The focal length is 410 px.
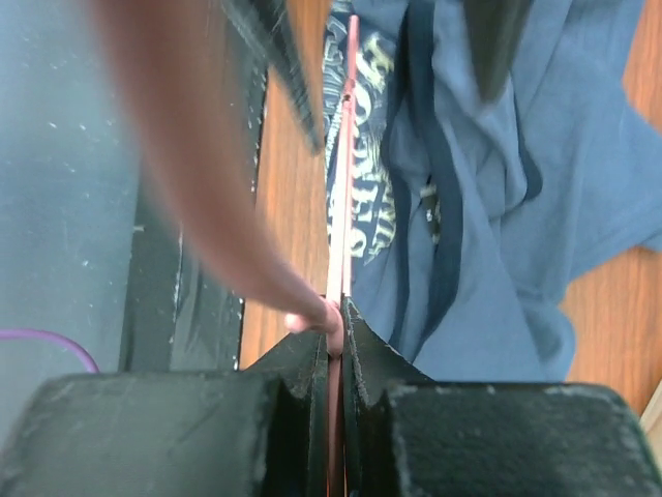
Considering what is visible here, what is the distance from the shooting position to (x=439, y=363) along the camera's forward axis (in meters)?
0.27

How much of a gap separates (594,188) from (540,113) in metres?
0.07

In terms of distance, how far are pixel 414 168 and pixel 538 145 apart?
101 mm

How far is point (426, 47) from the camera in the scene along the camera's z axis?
27.9 centimetres

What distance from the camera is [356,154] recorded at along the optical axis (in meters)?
0.33

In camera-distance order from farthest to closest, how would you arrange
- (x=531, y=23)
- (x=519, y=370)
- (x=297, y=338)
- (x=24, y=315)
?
1. (x=24, y=315)
2. (x=531, y=23)
3. (x=519, y=370)
4. (x=297, y=338)

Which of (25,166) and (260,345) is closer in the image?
(260,345)

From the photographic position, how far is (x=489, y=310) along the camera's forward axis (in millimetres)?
267

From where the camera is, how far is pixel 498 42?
155mm

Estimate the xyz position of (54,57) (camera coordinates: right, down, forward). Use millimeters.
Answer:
(-280, -194, 395)

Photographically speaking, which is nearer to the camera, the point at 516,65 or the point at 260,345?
the point at 516,65

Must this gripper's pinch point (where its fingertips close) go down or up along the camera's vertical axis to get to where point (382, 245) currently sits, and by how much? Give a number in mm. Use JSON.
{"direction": "up", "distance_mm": 25}

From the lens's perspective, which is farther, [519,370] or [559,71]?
[559,71]

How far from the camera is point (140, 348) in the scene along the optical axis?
36.3 cm

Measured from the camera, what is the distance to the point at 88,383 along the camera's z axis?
0.03 metres

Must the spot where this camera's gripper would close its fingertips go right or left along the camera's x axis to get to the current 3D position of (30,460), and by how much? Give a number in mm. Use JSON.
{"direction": "left", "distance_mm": 22}

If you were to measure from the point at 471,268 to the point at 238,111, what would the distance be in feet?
0.80

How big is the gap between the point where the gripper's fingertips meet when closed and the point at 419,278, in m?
0.16

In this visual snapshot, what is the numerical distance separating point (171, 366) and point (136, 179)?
0.567ft

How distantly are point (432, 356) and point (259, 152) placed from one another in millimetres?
227

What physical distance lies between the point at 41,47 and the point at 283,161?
0.912ft

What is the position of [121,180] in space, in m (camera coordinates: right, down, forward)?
(-0.202, -0.069, 0.375)

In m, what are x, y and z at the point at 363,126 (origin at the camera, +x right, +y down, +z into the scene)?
(0.020, -0.104, 0.330)

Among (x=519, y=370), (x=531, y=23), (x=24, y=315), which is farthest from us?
(x=24, y=315)

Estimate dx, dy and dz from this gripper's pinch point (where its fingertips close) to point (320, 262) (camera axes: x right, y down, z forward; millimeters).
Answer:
(-15, -11, 198)

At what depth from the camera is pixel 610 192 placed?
29.5 cm

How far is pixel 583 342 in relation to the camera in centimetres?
30.9
